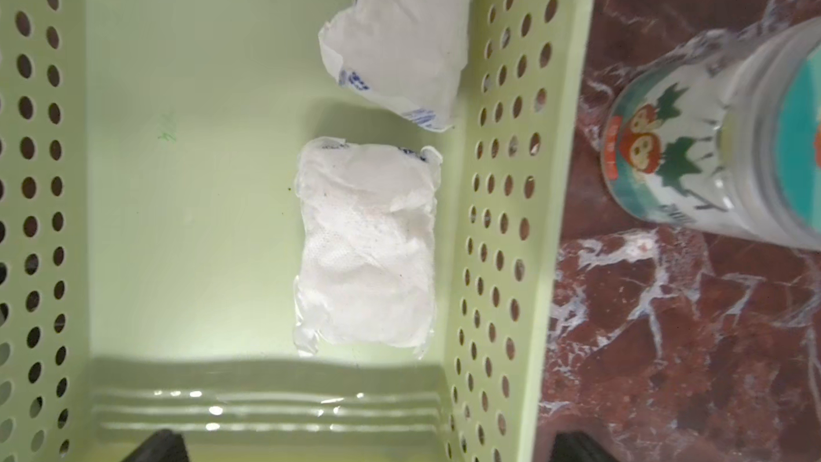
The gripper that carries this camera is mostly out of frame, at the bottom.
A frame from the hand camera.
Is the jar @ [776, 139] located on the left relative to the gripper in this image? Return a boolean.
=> False
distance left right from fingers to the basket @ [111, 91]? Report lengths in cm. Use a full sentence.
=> To be in line with the basket @ [111, 91], the fingertips should slide 12.6 cm to the left.
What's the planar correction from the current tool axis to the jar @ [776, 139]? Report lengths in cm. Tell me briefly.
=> It's 14.4 cm to the right and 5.1 cm up.
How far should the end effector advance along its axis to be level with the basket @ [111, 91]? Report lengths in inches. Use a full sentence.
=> The gripper's remaining advance to be level with the basket @ [111, 91] is 5.2 in.
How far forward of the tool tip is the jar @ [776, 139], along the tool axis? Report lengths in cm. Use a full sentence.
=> The remaining forward travel before the fingers are even with the jar @ [776, 139] is 7.5 cm.
